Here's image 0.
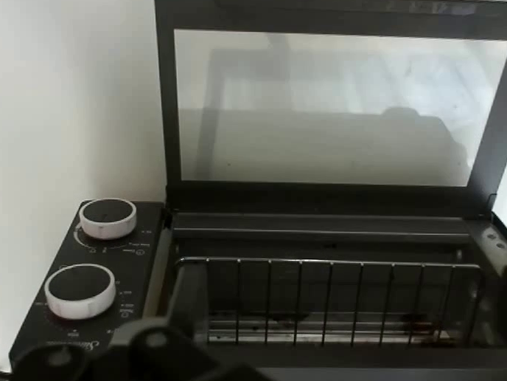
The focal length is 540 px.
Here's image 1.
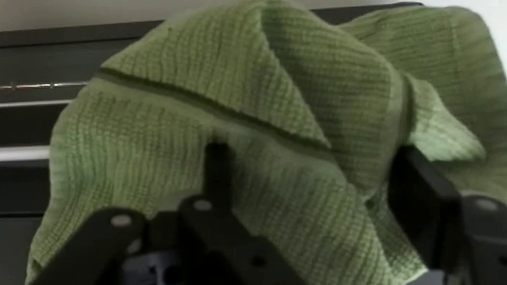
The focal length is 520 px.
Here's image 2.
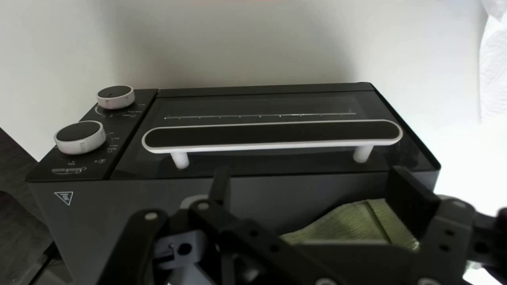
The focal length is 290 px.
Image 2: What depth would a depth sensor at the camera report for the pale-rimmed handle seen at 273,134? 23cm
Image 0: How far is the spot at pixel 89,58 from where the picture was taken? 44cm
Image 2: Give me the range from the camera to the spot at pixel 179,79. 41cm
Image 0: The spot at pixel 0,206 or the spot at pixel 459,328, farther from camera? the spot at pixel 0,206
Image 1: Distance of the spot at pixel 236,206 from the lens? 15cm
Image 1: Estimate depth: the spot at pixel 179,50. 16cm
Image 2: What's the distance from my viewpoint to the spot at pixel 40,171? 26cm
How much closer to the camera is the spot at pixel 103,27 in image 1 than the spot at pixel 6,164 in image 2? 52cm
